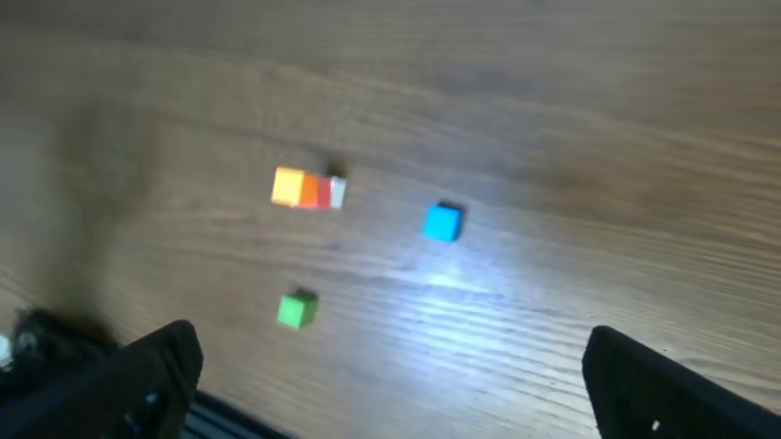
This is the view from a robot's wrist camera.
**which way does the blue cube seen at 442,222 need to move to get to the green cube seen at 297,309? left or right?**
Left

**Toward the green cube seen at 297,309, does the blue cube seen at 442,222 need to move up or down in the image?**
Down

